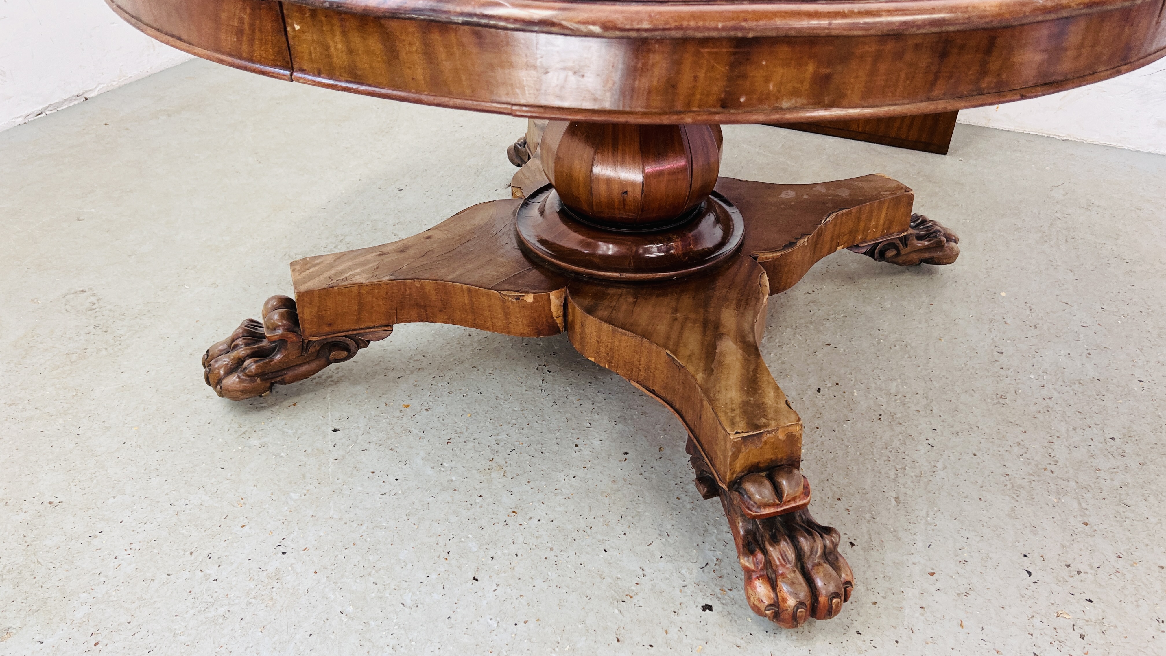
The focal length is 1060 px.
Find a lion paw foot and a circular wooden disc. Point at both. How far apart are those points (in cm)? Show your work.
Lion paw foot: at (273, 353), depth ≈ 125.0 cm
Circular wooden disc: at (630, 245), depth ≈ 119.8 cm
Difference in the image plane ≈ 43.5 cm
Depth difference = 125.0 − 119.8 = 5.2 cm
Straight-line distance = √(difference in the image plane² + depth difference²) = √(43.5² + 5.2²) = 43.8 cm
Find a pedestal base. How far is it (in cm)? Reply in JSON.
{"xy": [624, 341], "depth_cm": 111.2}
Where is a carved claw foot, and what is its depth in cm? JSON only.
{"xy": [780, 545], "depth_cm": 98.9}
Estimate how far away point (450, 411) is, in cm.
125.4
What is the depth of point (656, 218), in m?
1.195
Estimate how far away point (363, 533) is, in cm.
109.6
